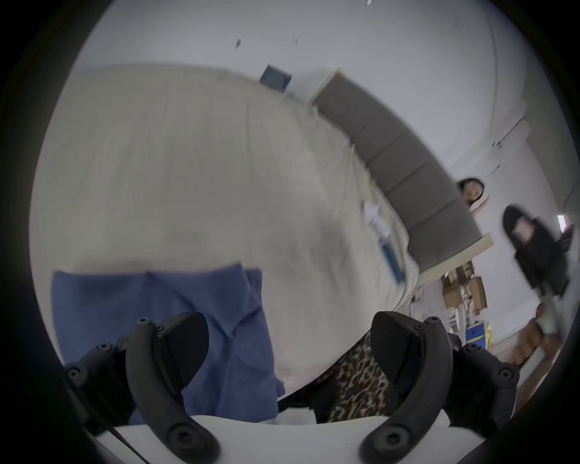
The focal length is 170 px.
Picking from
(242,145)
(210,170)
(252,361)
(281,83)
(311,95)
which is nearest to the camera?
(252,361)

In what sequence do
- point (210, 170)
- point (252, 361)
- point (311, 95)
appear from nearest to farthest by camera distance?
point (252, 361)
point (210, 170)
point (311, 95)

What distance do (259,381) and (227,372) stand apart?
44 millimetres

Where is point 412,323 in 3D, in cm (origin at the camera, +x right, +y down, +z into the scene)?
(6.1, 4.6, 6.4)

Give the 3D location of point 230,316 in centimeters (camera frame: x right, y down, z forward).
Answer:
(-7.1, 9.8, 17.7)

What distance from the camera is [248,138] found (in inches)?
13.54

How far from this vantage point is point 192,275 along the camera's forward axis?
6.83 inches

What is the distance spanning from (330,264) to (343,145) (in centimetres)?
59.8

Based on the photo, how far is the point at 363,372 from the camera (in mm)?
252

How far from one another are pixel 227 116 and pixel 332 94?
79.1cm

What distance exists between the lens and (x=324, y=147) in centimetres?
55.3

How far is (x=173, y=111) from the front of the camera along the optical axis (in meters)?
0.255

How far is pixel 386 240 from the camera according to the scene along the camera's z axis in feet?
1.644

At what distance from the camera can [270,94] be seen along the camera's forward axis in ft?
2.026

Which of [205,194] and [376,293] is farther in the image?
[376,293]

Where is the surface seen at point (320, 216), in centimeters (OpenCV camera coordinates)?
(6.3, -3.3, 36.0)

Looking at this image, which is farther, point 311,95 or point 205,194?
point 311,95

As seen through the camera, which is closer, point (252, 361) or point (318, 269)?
point (252, 361)

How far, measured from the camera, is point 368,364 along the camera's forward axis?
26.1 cm

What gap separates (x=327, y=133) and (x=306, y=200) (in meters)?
0.497

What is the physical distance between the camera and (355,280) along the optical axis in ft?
1.104

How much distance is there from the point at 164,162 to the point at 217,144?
11.5 centimetres

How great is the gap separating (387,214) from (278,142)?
44.4 centimetres
